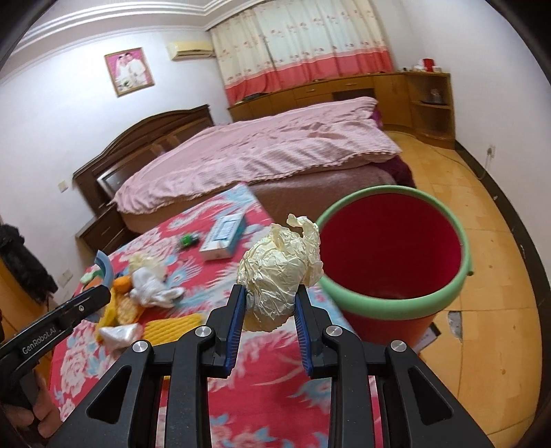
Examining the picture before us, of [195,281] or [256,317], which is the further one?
[195,281]

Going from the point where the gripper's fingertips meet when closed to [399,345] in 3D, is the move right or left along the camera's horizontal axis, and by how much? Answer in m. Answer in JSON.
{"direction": "right", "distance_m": 0.048}

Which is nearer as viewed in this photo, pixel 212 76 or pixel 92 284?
pixel 92 284

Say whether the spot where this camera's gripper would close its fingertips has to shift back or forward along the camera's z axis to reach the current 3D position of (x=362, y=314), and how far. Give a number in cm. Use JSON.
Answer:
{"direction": "forward", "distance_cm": 5.7}

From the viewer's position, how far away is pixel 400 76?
1.568m

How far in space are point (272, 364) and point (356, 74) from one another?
331.9 centimetres

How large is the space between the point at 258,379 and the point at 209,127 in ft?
9.542

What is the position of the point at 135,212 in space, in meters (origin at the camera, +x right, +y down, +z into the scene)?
(-0.944, -0.166, 1.270)

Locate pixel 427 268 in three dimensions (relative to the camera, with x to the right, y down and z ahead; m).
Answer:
(0.291, 0.060, 0.315)

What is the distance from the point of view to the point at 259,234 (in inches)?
12.48

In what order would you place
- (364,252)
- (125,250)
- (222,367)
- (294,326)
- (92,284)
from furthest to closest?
(125,250), (364,252), (92,284), (294,326), (222,367)

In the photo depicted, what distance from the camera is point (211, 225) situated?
0.394 m

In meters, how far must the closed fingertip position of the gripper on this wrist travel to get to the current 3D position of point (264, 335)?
0.079

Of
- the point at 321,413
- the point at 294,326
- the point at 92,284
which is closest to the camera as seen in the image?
the point at 321,413

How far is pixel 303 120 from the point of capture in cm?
130.8

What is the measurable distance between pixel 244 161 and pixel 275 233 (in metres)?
0.789

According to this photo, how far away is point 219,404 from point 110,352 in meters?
0.205

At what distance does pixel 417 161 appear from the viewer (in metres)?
1.440

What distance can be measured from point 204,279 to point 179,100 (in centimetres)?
291.2

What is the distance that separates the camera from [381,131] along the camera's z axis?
0.593 metres

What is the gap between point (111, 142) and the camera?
1534mm

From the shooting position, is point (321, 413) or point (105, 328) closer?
point (321, 413)

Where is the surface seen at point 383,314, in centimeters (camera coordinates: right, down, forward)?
(10.8, 7.5, 17.4)

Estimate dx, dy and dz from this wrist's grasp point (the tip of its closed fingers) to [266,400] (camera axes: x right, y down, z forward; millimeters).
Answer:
(-5, 95, 3)

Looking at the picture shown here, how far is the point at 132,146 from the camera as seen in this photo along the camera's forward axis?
1744mm

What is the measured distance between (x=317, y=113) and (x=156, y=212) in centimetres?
132.2

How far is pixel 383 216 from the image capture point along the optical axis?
348 millimetres
